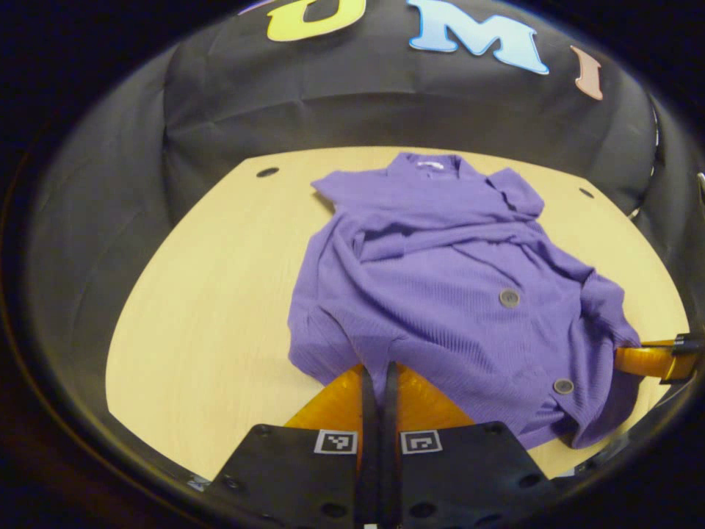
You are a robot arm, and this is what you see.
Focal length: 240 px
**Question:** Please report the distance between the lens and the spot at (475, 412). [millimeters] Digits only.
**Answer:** 130

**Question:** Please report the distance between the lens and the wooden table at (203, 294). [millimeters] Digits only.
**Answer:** 285

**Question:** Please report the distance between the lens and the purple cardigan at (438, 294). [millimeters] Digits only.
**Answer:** 235

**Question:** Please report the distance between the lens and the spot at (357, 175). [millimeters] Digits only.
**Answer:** 406

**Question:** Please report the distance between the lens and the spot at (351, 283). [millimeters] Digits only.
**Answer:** 246

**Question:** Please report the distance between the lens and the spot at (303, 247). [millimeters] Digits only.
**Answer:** 327

